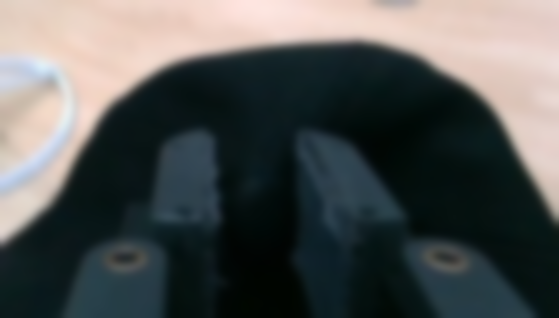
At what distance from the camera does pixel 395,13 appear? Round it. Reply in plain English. Depth: 16 inches.
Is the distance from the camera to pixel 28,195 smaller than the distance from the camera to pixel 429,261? no
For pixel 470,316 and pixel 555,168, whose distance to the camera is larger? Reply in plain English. Pixel 555,168 is further away.
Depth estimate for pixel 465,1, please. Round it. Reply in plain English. Pixel 465,1 sits about 17 inches away.
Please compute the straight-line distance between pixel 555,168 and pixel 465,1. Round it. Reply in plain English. They're about 7 inches apart.
